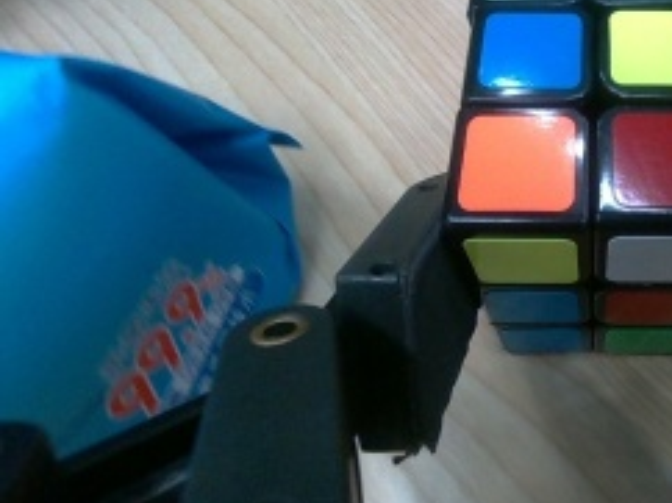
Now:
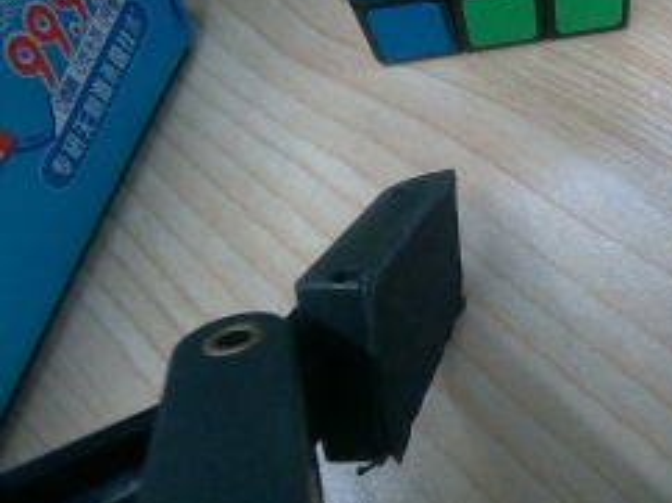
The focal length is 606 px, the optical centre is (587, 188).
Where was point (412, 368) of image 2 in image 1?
on the gripper
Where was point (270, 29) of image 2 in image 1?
hidden
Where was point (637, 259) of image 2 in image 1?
out of view
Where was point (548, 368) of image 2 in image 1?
out of view
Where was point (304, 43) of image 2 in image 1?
hidden
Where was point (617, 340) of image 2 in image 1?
out of view
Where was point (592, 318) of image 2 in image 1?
out of view
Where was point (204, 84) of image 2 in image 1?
hidden
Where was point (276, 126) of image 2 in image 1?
hidden
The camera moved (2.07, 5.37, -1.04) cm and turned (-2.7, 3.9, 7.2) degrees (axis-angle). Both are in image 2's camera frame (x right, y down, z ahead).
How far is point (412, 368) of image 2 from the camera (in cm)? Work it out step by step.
In image 1: it moves with the camera, so can't triangulate
Depth by eye ≈ 7.3 cm
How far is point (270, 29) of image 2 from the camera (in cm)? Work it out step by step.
In image 1: hidden, so can't triangulate
Depth by eye ≈ 13.6 cm
